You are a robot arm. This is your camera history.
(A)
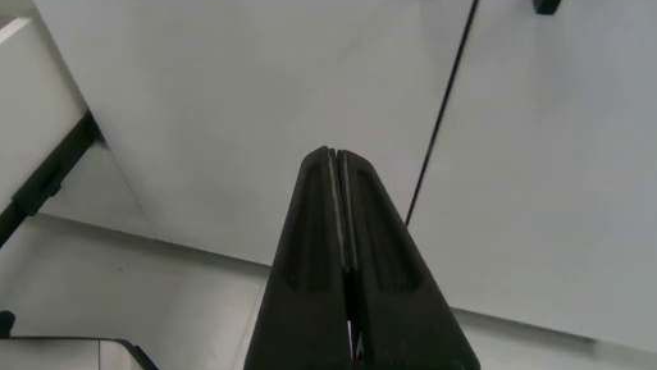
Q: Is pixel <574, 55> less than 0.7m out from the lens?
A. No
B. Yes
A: B
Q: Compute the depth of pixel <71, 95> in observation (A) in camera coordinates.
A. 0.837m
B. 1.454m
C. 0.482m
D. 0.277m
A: C
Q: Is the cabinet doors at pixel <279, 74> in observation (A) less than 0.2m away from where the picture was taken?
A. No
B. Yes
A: A
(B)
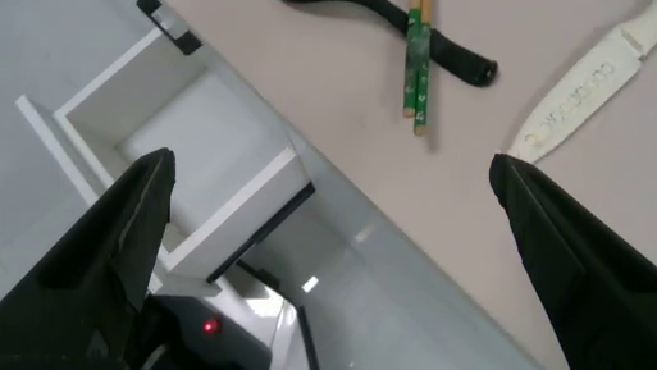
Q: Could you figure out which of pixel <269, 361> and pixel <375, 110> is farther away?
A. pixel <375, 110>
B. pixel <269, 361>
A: B
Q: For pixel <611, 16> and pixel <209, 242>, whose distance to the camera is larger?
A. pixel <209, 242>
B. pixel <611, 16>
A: A
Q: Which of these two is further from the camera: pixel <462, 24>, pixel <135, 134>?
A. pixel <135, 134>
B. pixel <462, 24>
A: A
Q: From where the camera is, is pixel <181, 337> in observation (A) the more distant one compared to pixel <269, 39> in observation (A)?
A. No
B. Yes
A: B
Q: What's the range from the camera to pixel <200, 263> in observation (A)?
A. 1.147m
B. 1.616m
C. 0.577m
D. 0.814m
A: D
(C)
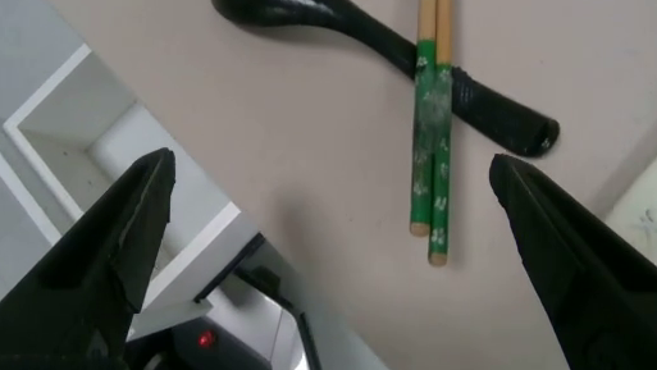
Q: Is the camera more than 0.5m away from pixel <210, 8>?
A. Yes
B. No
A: B
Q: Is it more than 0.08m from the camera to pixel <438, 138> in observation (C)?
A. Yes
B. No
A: A
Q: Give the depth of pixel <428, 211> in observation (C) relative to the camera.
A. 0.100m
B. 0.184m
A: B
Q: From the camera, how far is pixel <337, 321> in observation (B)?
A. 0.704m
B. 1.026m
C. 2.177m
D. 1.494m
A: B
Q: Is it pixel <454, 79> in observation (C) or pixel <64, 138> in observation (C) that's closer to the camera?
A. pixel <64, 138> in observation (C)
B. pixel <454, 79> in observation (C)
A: B
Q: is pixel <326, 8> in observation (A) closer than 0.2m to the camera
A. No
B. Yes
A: A
